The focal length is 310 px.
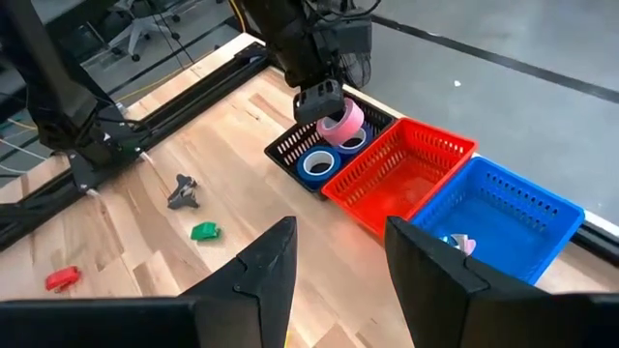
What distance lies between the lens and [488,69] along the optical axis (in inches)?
67.36

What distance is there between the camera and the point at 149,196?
523 mm

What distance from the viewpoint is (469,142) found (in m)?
0.351

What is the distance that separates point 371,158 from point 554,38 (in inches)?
77.69

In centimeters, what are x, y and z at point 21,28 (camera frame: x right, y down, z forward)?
(-34.7, -17.1, 36.6)

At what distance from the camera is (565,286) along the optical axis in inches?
12.10

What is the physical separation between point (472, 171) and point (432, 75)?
1609 millimetres

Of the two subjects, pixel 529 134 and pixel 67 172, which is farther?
pixel 529 134

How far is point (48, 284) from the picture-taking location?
1.446ft

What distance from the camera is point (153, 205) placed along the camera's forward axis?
1.671ft

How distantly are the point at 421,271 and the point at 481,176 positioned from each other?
324mm

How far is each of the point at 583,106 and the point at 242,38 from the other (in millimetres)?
1565

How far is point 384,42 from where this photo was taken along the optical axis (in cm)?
208.1

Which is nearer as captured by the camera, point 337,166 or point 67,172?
point 337,166

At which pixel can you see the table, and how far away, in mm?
(232, 193), 484 mm

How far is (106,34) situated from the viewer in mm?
3225

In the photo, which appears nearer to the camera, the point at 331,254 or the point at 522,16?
the point at 331,254

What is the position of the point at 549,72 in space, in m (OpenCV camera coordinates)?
(1.204, -0.520, 1.594)
